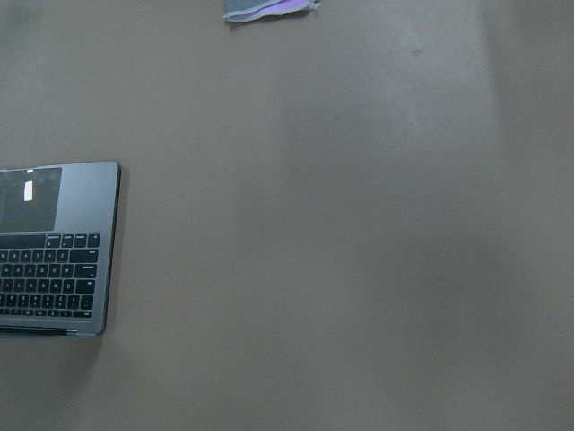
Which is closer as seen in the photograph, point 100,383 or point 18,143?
point 100,383

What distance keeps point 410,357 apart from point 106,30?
57.5 cm

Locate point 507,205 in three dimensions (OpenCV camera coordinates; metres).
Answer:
(0.211, -0.009, 0.400)

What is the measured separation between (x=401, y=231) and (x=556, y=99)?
199 mm

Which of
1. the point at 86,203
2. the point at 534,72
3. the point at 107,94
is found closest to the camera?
the point at 534,72

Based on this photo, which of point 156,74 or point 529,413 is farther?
point 156,74

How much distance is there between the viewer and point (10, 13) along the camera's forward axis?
0.647 meters

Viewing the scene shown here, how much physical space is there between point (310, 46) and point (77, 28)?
1.169ft

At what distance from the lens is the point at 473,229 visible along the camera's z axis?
40.4 cm

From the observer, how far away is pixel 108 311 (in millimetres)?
491

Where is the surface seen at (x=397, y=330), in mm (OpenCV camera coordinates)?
(107, 113, 403)

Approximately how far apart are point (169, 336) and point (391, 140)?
1.067 ft

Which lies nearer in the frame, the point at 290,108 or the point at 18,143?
the point at 290,108

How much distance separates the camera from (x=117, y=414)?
46.3cm

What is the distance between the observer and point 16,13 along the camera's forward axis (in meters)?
0.642

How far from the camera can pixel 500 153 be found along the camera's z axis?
41.1 centimetres

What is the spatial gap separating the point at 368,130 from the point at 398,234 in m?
0.119

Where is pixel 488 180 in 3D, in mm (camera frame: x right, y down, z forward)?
(197, -34, 409)

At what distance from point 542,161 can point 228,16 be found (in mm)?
399

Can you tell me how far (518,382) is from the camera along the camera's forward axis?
0.368 m

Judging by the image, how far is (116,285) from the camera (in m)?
0.496

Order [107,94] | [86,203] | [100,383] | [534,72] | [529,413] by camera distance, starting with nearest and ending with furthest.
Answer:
[529,413] → [534,72] → [100,383] → [86,203] → [107,94]

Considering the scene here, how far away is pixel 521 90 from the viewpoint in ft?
1.371
